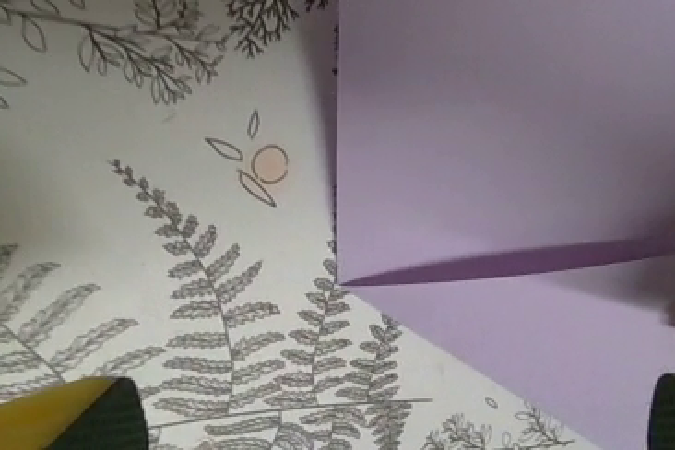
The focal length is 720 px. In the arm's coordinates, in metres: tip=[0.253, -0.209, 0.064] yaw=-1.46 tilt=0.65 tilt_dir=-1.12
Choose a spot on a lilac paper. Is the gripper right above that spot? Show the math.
Lilac paper: at (580, 15)
Going straight down, the gripper lands at: (234, 276)
Offset right in the image ≈ 0.065 m
Offset up in the image ≈ 0.046 m
Image right, in the arm's axes = (cos(yaw), sin(yaw)) = (cos(-1.46), sin(-1.46)) = (0.111, -0.994)
Image up, in the arm's axes = (-sin(yaw), cos(yaw)) = (0.994, 0.111)
Move = offset right × image right + offset up × image up = 0.065 × (0.111, -0.994) + 0.046 × (0.994, 0.111) = (0.053, -0.060) m
New position = tip + move = (0.253, -0.209) + (0.053, -0.060) = (0.306, -0.269) m
Distance to move = √(0.053² + (-0.060)²) = 0.080 m
Lined up (within 0.02 m)? 0.080 ≥ 0.02, so no
